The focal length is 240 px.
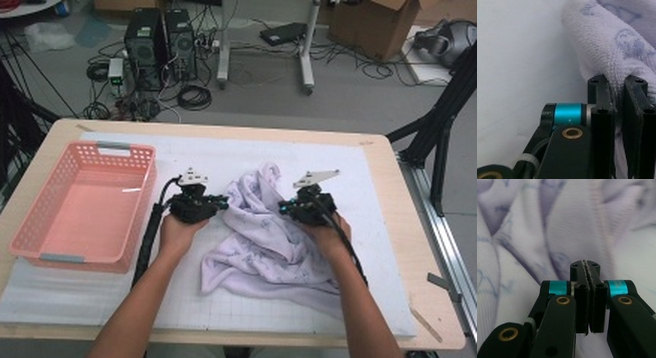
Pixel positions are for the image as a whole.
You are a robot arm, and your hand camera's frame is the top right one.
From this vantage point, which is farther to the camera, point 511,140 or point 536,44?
point 536,44

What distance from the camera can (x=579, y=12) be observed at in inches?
4.92

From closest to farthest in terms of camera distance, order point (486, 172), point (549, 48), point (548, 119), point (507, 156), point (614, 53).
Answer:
point (486, 172) < point (548, 119) < point (614, 53) < point (507, 156) < point (549, 48)

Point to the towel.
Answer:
(645, 34)

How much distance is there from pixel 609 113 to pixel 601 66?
0.034 meters

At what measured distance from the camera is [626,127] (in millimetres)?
89

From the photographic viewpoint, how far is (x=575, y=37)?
121mm

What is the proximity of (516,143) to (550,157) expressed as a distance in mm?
78

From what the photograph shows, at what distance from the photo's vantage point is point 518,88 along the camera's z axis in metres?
0.156

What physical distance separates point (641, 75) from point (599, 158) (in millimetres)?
43

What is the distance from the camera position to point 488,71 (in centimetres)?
16.1

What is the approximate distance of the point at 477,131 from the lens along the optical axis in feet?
0.445

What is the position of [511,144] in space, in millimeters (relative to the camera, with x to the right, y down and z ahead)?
(-29, 29, 134)

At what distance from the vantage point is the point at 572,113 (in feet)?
0.275

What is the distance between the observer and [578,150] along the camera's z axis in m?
0.063

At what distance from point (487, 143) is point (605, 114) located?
0.262 ft

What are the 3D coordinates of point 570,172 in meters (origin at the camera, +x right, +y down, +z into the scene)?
(0.001, 0.019, 0.056)

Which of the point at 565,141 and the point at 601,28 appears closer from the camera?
the point at 565,141
